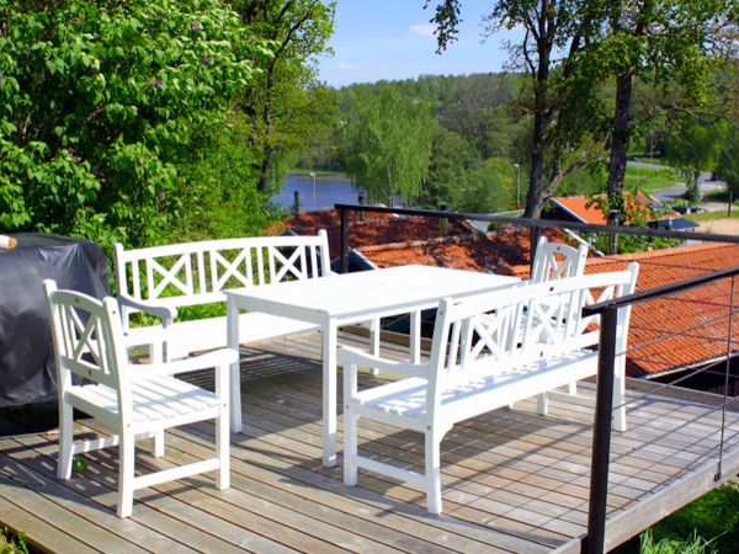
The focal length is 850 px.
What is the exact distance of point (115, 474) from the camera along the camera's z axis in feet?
12.2

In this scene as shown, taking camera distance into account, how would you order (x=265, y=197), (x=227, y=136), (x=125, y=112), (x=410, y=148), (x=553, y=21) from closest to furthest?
(x=125, y=112), (x=227, y=136), (x=265, y=197), (x=553, y=21), (x=410, y=148)

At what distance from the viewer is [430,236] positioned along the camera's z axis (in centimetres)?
2488

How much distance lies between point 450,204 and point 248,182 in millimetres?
55936

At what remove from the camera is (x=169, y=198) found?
736 centimetres

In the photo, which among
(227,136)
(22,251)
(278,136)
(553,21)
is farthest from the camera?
(278,136)

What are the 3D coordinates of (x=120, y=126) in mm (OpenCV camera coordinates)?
(-1760, -1065, 6008)

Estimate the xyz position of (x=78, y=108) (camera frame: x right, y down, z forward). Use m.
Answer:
(-1.96, -1.13, 5.71)

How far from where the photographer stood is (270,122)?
89.8 feet

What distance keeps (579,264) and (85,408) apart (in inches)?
105

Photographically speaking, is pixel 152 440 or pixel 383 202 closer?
pixel 152 440

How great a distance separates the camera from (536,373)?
3.99 meters

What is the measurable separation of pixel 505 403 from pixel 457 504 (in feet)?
1.71

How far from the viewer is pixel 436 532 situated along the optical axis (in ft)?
10.4

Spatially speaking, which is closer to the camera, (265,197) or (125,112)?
(125,112)

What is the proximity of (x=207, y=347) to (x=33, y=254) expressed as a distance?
1.10 m

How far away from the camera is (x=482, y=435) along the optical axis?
4335 millimetres

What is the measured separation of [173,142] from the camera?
619 cm

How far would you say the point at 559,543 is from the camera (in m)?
3.09

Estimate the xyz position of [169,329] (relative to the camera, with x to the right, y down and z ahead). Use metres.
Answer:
(-0.96, 0.25, 4.10)

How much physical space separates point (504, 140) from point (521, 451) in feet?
225

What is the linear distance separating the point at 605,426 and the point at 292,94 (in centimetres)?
2598
